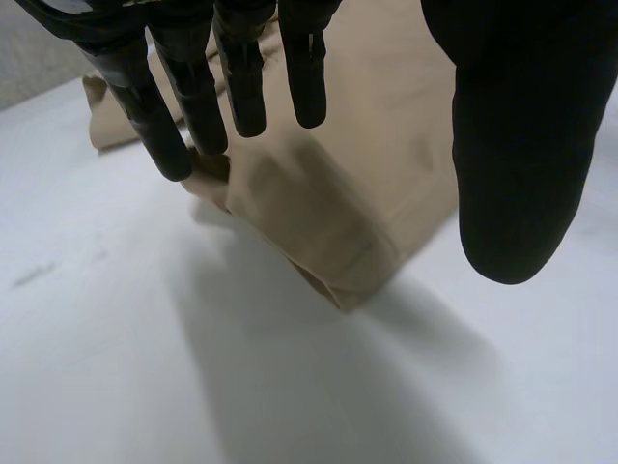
Please tell me the depth of the point at (14, 51) as seen from the camera.
61.4 cm
The point at (530, 401) is less than 40 cm from camera, true? (Y/N)
Y
How far is the point at (593, 360) from me, looking through this camera?
21.9 cm
What's the distance to the point at (326, 421) from the camera position?
23.1 cm
how far apart the point at (530, 401) and the point at (564, 363)
3.2 cm
Guess how far the point at (564, 363) is from the lens.
22.1 cm
what is distance of the point at (307, 423) to the camera
23.2 cm
